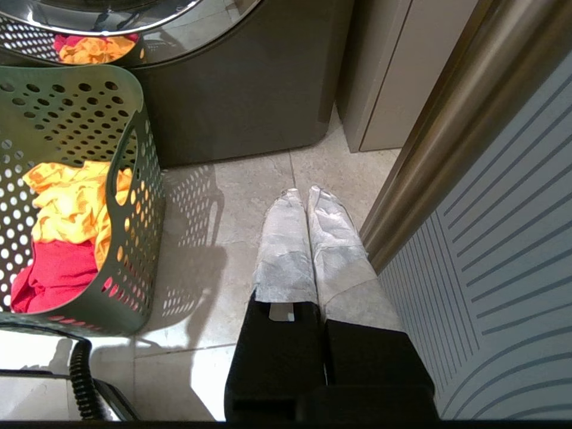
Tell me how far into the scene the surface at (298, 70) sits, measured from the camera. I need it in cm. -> 63.6 cm.
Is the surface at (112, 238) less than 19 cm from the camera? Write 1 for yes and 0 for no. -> 0
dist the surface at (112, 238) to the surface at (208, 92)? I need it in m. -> 0.312 m.
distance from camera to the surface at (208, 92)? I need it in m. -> 0.637 m.
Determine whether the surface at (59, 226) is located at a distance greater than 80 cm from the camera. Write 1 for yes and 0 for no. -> 0
